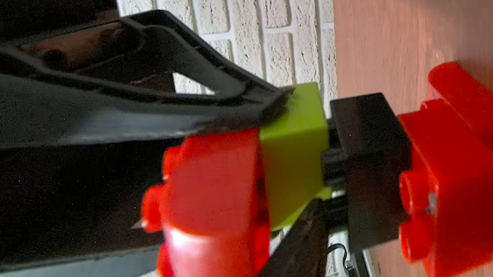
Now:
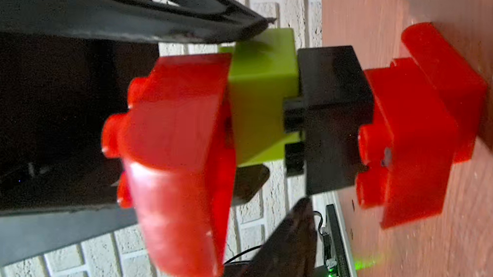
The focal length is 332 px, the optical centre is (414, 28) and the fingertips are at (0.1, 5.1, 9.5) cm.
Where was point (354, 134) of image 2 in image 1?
[395, 182]
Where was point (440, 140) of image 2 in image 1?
[484, 183]
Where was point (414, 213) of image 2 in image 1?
[465, 262]
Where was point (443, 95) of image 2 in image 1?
[481, 135]
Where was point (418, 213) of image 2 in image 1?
[470, 262]
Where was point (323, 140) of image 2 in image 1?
[363, 192]
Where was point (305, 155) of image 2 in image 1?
[348, 208]
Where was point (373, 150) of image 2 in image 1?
[416, 198]
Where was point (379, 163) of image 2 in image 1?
[423, 210]
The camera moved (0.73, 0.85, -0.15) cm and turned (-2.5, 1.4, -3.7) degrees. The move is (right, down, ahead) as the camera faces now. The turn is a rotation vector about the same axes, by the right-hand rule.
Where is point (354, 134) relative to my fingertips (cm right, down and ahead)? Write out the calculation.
Match in image 1: (395, 182)
Lens distortion: small
Corrected for the turn = (395, 182) rotated by (2.5, -1.4, 3.7) degrees = (378, 163)
Shift in y = 163 − 134 = 29 px
Pixels from centre = 163 − 28 = 135 px
Depth = (focal length × move down − pixels from centre × move ahead) / shift = (332 × 0.85 − 135 × (-0.15)) / 29 = (282.2 − (-20.25)) / 29 = 302.45 / 29 = 10.4 cm
Right of the camera ≈ -1.9 cm
Down from the camera ≈ 3.1 cm
Offset = (right, down, depth) − fingertips = (-1.9, 3.1, 10.4) − (0.1, 5.1, 9.5) = (-2.0, -2.0, 0.9) cm
Is that point where the fingertips would close? no
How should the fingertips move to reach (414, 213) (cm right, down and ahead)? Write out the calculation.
Match in image 1: (465, 262)
Lens distortion: small
Corrected for the turn = (465, 262) rotated by (2.5, -1.4, 3.7) degrees = (441, 243)
Shift in y = 243 − 213 = 30 px
Pixels from centre = 243 − 28 = 215 px
Depth = (focal length × move down − pixels from centre × move ahead) / shift = (332 × 0.85 − 215 × (-0.15)) / 30 = (282.2 − (-32.25)) / 30 = 314.45 / 30 = 10.5 cm
Right of the camera ≈ 0.0 cm
Down from the camera ≈ 5.5 cm
Offset = (right, down, depth) − fingertips = (0.0, 5.5, 10.5) − (0.1, 5.1, 9.5) = (-0.1, 0.4, 1.0) cm
Is that point where the fingertips would close? maybe
